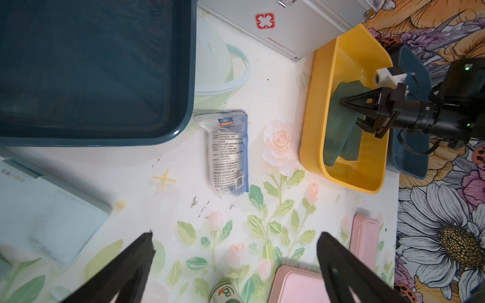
approach-axis distance from the fingertips to the pale blue pencil case at (47, 218) (centimeters): 7.3
the barcode z distance from camera (centimeters): 29.3
in-plane offset from the gripper's centerline to the red cross (centimeters; use signs: + is left and up): (-4.9, 13.7)
fingertip line-up move for the silver case at (301, 26) (centimeters; count left and up as positive): (-11.2, 13.0)
